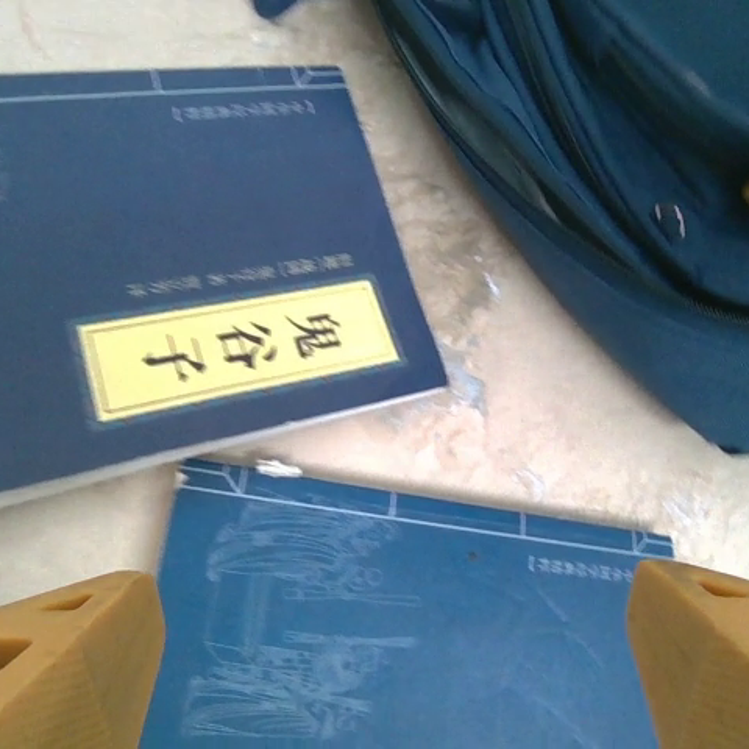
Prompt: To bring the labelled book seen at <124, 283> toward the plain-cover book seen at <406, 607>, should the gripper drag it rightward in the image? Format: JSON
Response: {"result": "yes"}

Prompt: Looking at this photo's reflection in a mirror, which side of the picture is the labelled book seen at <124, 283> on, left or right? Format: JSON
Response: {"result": "right"}

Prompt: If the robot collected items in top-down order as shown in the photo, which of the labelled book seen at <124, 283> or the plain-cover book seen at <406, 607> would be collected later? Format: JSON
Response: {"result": "the plain-cover book"}

